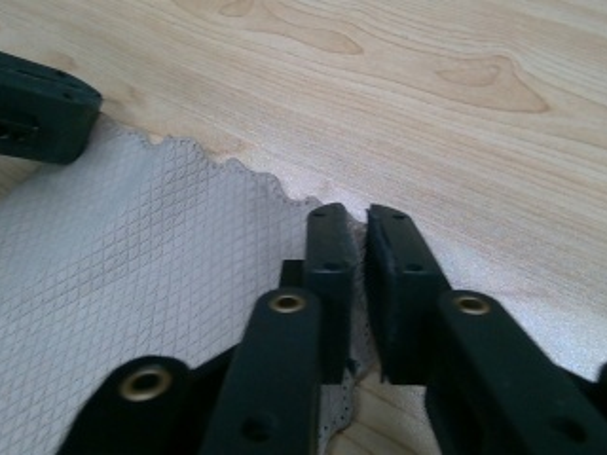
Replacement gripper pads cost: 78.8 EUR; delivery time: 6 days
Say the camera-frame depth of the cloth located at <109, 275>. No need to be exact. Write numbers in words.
Ten centimetres.

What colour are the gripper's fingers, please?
The gripper's fingers are black.

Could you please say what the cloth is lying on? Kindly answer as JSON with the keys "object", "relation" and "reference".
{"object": "cloth", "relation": "on", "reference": "wood-grain surface"}

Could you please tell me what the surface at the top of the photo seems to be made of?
It seems to be made of wood, or something with a wood-grain finish.

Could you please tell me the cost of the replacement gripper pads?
78.8 EUR

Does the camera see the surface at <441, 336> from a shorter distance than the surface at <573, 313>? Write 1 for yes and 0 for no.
1

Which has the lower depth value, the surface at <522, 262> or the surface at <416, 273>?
The surface at <416, 273>.

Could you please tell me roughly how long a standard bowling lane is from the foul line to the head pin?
It is about 18.3 metres (60 feet) long.

